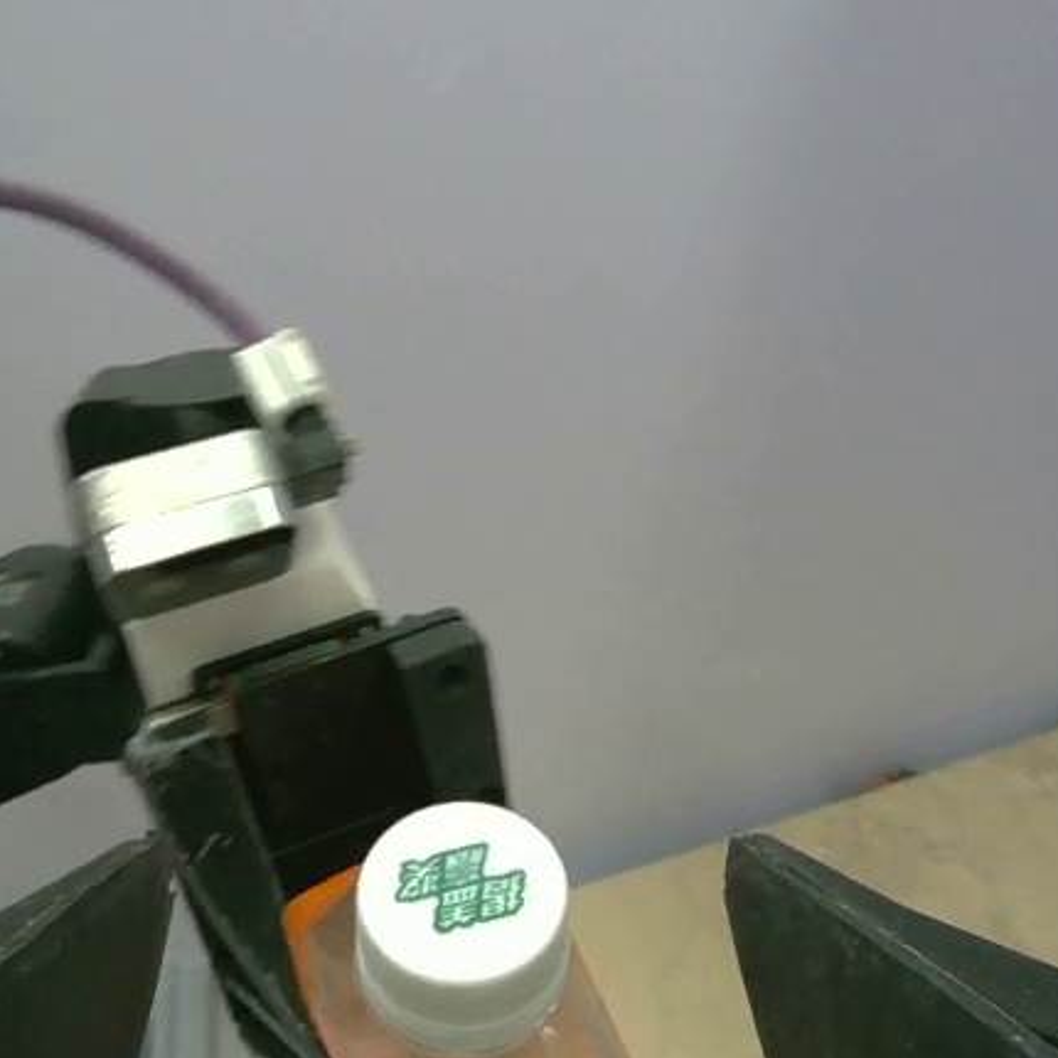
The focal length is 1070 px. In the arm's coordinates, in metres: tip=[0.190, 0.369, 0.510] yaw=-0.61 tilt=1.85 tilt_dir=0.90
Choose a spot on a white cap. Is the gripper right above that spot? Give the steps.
White cap: pixel (463, 879)
Where the gripper would land: (457, 903)
Offset right in the image ~ 0.001 m
Offset up in the image ~ 0.004 m
Image right, in the arm's axes = (cos(yaw), sin(yaw)) = (cos(-0.61), sin(-0.61)) = (0.820, -0.573)
Image up, in the arm's axes = (-sin(yaw), cos(yaw)) = (0.573, 0.820)
Move = offset right * image right + offset up * image up = 0.001 * (0.820, -0.573) + 0.004 * (0.573, 0.820) = (0.003, 0.003) m
New position = tip + move = (0.190, 0.369) + (0.003, 0.003) = (0.193, 0.372) m
Length of the move = sqrt(0.003**2 + 0.003**2) = 0.004 m
Lined up (within 0.02 m)? 0.004 < 0.02, so yes
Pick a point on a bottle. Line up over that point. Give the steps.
Bottle: pixel (456, 1007)
Where the gripper would land: (457, 903)
Offset right in the image ~ -0.003 m
Offset up in the image ~ -0.010 m
Image right, in the arm's axes = (cos(yaw), sin(yaw)) = (cos(-0.61), sin(-0.61)) = (0.820, -0.573)
Image up, in the arm's axes = (-sin(yaw), cos(yaw)) = (0.573, 0.820)
Move = offset right * image right + offset up * image up = -0.003 * (0.820, -0.573) + (-0.010) * (0.573, 0.820) = (-0.008, -0.006) m
New position = tip + move = (0.190, 0.369) + (-0.008, -0.006) = (0.182, 0.363) m
Length of the move = sqrt((-0.008)**2 + (-0.006)**2) = 0.010 m
Lined up before moving (within 0.02 m)? 0.010 < 0.02, so yes
